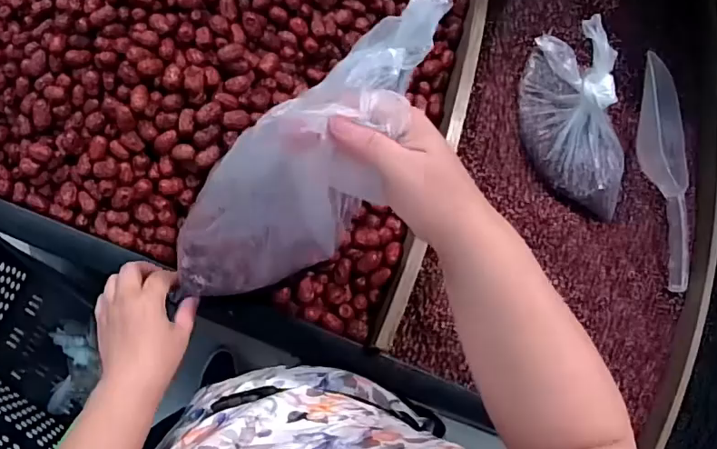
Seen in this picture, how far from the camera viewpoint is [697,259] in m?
0.661

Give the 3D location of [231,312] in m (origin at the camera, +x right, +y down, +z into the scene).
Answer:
(-0.124, 0.086, 0.532)

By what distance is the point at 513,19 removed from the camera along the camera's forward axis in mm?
655

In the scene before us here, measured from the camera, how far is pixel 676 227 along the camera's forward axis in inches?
25.08

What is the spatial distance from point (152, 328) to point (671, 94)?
0.713 meters

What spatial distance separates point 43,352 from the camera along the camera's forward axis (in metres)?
1.182

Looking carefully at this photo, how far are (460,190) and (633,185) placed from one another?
1.514 feet

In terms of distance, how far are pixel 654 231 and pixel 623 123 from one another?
0.141 metres

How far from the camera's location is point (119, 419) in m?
0.397

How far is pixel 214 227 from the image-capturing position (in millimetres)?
452

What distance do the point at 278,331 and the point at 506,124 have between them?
35.1cm

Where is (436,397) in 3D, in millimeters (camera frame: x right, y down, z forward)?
(94, 186, 601)

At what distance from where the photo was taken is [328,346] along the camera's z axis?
55.1 centimetres

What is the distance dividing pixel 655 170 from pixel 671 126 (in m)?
0.084

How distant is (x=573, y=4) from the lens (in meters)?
0.706

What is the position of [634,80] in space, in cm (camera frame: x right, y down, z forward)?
(40.0, -20.4, 69.7)

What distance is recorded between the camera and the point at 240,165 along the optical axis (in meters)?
0.381

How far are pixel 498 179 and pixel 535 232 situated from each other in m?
0.072
